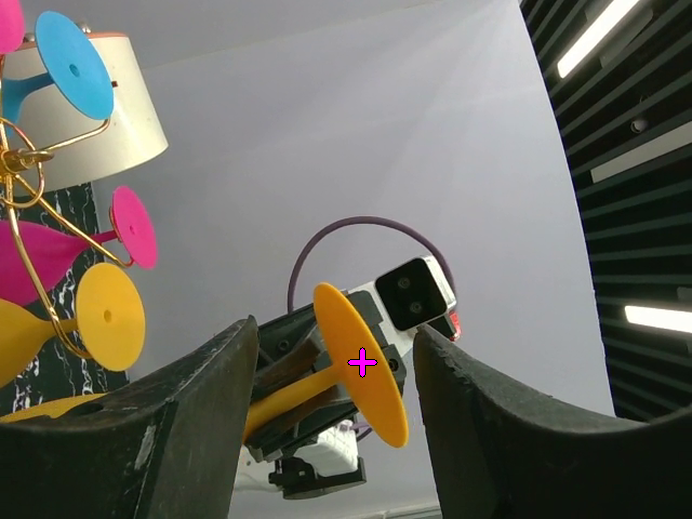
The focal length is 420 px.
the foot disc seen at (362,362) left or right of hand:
right
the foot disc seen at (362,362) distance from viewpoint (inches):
6.5
